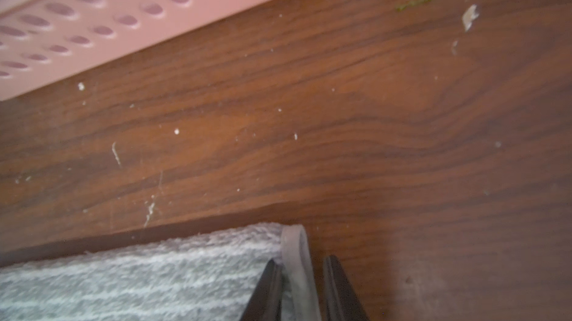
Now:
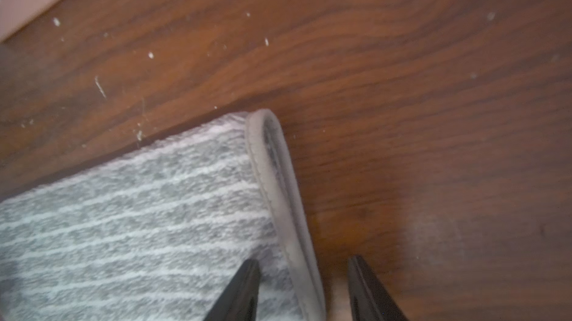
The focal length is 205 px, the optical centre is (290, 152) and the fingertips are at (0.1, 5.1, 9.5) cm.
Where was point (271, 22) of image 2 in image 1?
[301, 120]
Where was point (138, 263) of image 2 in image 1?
out of view
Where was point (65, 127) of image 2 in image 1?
[67, 189]
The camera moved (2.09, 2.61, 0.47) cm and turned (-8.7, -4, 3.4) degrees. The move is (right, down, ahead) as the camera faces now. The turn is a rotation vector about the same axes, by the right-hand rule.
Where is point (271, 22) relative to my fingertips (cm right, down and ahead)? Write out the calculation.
Match in image 1: (301, 120)
Lens distortion: small, but non-square pixels can throw off triangulation
Depth by eye ≈ 9.8 cm
Right of the camera ≈ -0.9 cm
Down from the camera ≈ -5.8 cm
Offset = (right, down, depth) - fingertips = (-0.9, -5.8, 9.8) - (0.1, 5.1, 9.5) = (-1.0, -10.9, 0.3) cm
Is that point where the fingertips would close? no
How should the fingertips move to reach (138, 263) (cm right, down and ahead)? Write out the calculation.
Match in image 1: out of view, so can't triangulate
Depth by eye ≈ 11.7 cm
Right of the camera ≈ -8.7 cm
Down from the camera ≈ 5.9 cm
Offset = (right, down, depth) - fingertips = (-8.7, 5.9, 11.7) - (0.1, 5.1, 9.5) = (-8.8, 0.8, 2.2) cm
Is that point where the fingertips would close? no
